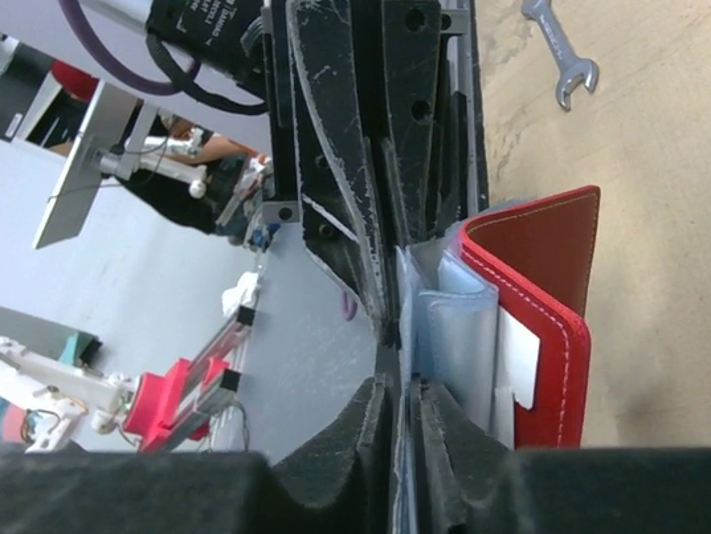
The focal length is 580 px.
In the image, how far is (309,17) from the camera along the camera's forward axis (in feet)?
0.648

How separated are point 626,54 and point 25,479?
398mm

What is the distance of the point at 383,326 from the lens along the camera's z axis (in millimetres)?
186

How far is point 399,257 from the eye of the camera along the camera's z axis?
0.608 ft

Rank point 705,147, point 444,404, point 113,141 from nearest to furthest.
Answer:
1. point 444,404
2. point 705,147
3. point 113,141

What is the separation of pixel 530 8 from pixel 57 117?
123.31 inches

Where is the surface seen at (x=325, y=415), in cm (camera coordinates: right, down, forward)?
(-2.7, 13.9, 54.8)

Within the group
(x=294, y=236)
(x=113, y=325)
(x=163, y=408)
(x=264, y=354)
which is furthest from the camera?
(x=113, y=325)

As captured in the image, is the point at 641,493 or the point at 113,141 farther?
the point at 113,141

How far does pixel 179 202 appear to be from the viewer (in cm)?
208.3

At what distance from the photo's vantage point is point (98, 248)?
9.886 feet

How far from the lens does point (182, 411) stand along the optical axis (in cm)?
102.7

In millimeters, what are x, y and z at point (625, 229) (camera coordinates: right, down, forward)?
(147, -20, 299)

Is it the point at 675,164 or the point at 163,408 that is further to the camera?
the point at 163,408

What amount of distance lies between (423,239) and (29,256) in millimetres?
3123

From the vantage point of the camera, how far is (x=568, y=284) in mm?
195

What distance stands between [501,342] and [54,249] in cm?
317.3

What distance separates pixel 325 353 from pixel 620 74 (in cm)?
39.0

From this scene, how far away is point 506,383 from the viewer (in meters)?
0.141

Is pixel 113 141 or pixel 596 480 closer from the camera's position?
pixel 596 480

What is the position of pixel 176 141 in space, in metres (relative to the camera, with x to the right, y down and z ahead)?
(-0.528, -0.376, 1.760)

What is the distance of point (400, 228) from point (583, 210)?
6.6 cm

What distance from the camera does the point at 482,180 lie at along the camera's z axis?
0.459 meters
